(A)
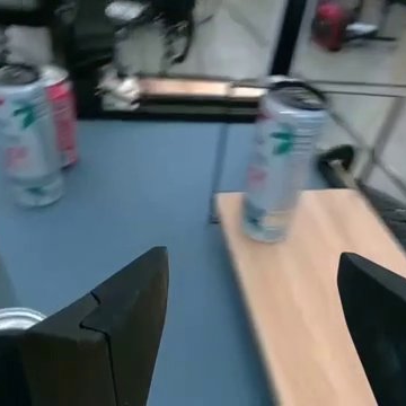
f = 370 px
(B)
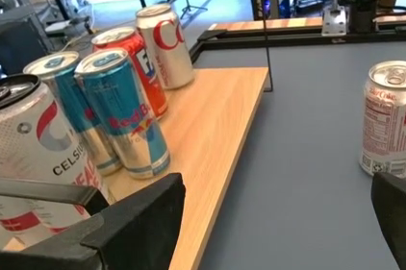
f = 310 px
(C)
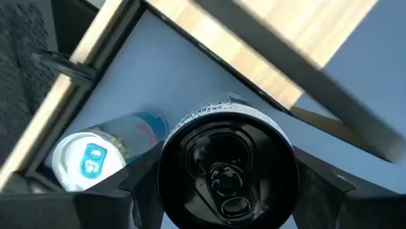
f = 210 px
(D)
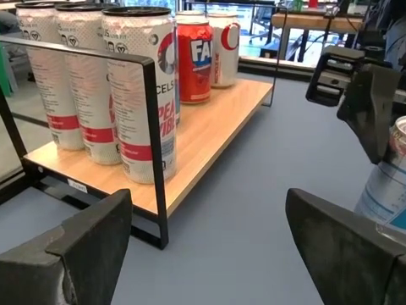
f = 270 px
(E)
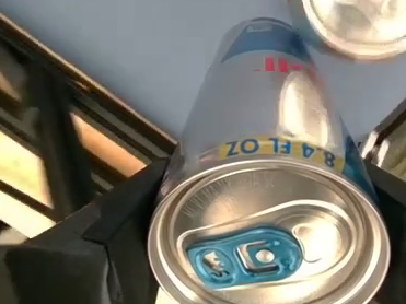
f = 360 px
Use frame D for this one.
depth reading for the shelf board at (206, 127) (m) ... 0.393
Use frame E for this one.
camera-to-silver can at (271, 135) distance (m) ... 0.079
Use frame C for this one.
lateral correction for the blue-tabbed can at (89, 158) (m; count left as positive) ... 0.088
